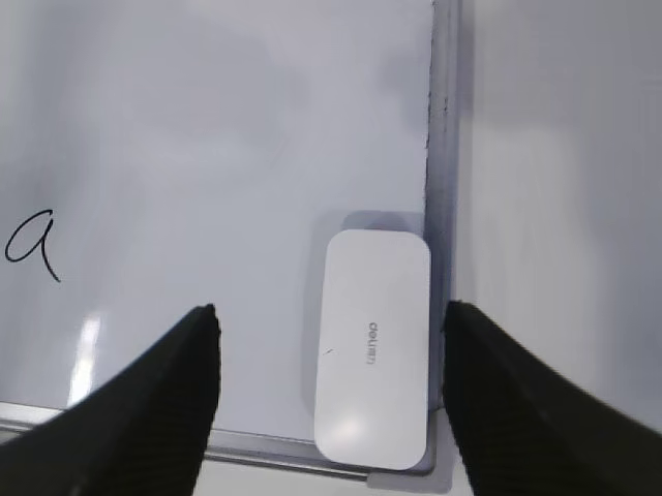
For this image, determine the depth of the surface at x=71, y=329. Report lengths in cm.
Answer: about 34.3 cm
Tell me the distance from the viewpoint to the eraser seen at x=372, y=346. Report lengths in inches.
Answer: about 11.1 in
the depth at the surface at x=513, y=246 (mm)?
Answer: about 318 mm
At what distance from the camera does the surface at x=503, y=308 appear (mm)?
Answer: about 310 mm
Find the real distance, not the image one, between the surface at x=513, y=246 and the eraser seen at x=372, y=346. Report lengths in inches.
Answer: about 4.4 in
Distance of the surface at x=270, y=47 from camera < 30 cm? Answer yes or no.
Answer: no
